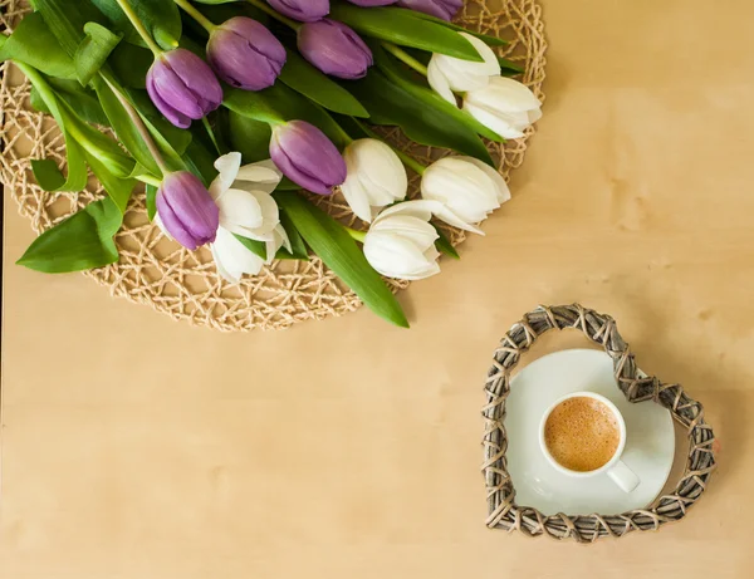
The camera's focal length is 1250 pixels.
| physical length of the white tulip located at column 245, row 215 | 8.3 centimetres |
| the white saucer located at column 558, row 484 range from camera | 88.2 centimetres |
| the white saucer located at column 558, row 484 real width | 13.0 centimetres |
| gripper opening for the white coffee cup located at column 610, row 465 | 5.4 centimetres |
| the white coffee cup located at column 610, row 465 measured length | 7.9 centimetres |
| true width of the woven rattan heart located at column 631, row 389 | 16.8 centimetres |
